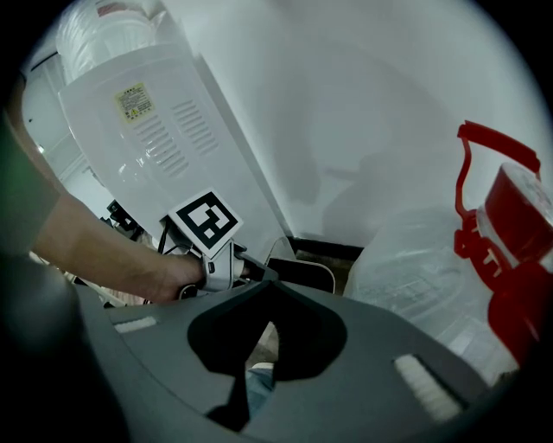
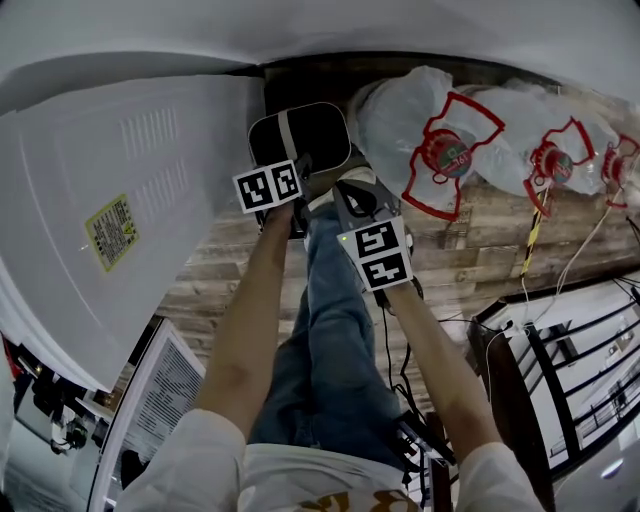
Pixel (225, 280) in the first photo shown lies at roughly 13 cm from the camera.
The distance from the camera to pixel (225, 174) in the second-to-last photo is 27 cm.
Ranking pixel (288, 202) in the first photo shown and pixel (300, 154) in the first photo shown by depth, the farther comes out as pixel (288, 202) in the first photo shown.
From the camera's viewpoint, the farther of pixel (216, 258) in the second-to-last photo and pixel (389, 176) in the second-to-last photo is pixel (389, 176) in the second-to-last photo.
